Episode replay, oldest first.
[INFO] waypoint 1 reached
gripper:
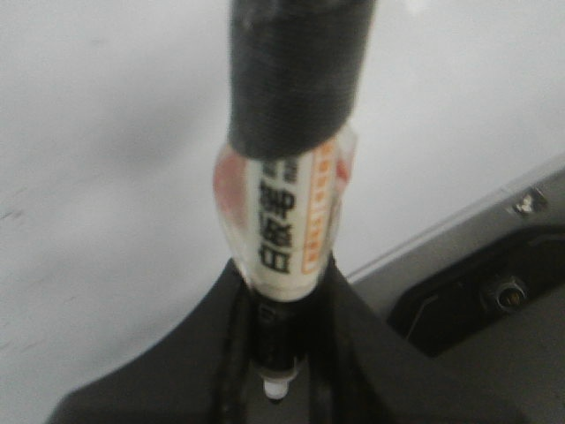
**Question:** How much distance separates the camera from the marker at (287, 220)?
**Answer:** ~84 mm.

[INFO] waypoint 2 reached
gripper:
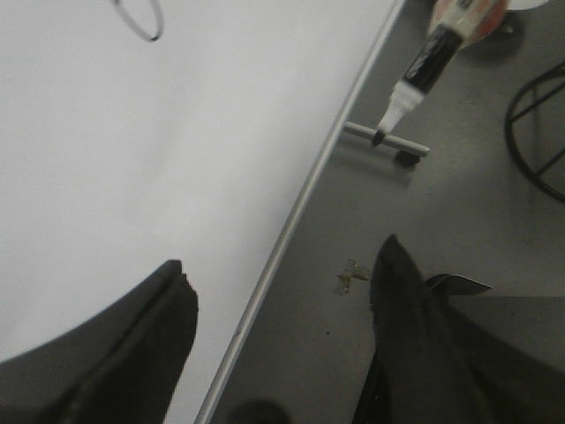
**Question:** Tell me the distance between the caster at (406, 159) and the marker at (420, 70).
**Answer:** ~1106 mm.

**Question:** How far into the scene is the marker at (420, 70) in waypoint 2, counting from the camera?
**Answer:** ~199 mm.

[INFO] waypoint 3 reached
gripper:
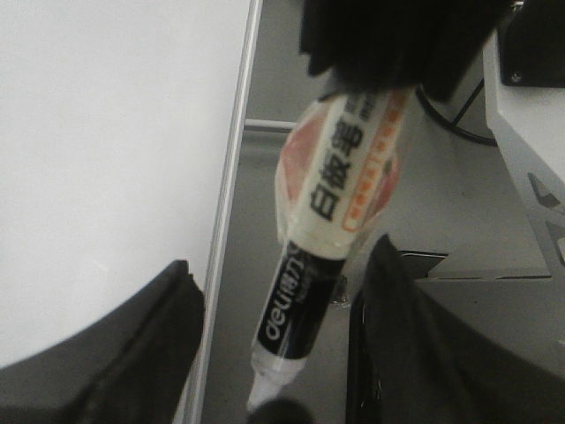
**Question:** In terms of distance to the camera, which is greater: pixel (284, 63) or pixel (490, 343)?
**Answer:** Pixel (284, 63).

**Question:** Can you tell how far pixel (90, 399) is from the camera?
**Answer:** ~65 mm.

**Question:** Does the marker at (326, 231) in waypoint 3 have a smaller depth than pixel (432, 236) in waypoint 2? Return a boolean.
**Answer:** True

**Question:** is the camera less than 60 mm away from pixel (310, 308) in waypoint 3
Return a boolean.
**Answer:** False

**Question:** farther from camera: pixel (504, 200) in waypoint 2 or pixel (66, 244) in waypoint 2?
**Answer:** Pixel (504, 200) in waypoint 2.

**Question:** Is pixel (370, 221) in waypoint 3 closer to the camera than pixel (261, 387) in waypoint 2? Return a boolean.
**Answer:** True

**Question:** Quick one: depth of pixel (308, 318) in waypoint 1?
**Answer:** ~104 mm.

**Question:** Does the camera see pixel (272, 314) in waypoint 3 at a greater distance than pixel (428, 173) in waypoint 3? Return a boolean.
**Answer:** False

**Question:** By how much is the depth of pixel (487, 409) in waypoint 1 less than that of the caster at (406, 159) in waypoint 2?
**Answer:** 1202 mm.

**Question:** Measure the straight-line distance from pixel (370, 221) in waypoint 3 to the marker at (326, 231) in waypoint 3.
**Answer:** ~13 mm.

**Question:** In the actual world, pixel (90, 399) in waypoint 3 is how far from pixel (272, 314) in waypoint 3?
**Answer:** ~49 mm.

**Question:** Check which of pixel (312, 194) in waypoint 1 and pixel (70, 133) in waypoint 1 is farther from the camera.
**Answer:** Pixel (70, 133) in waypoint 1.

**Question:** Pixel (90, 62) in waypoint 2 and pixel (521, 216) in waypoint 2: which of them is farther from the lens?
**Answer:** Pixel (521, 216) in waypoint 2.

